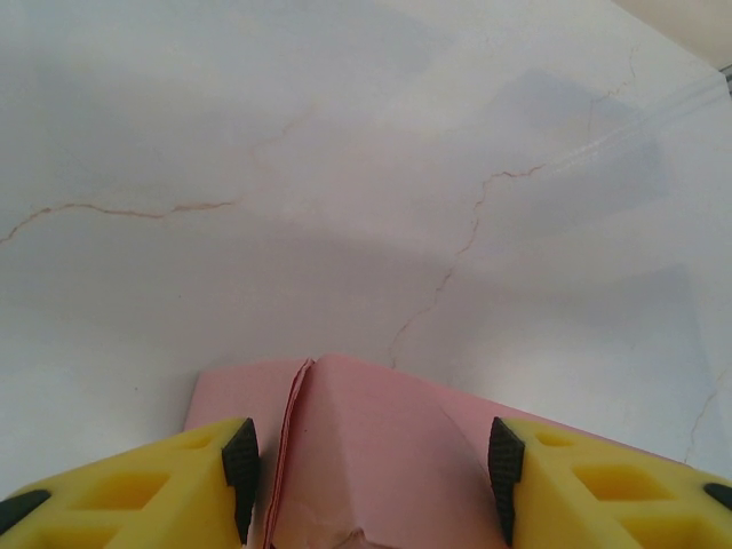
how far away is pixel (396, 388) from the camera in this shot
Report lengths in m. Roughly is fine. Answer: 0.09
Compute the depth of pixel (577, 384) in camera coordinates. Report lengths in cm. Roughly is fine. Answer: 29
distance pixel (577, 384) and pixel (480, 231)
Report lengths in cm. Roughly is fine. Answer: 12
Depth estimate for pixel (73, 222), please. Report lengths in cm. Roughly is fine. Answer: 16
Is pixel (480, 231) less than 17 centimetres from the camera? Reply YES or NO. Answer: NO.
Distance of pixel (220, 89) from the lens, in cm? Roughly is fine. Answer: 21
